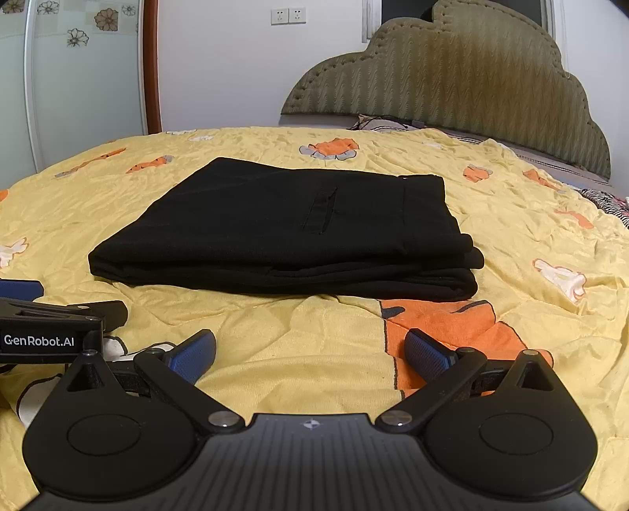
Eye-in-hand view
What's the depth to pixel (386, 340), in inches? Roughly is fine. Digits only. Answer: 6
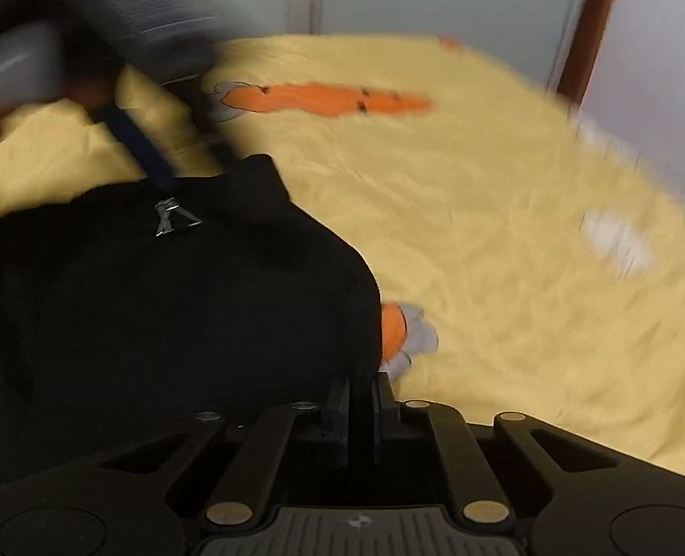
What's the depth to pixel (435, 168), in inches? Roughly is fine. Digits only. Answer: 12
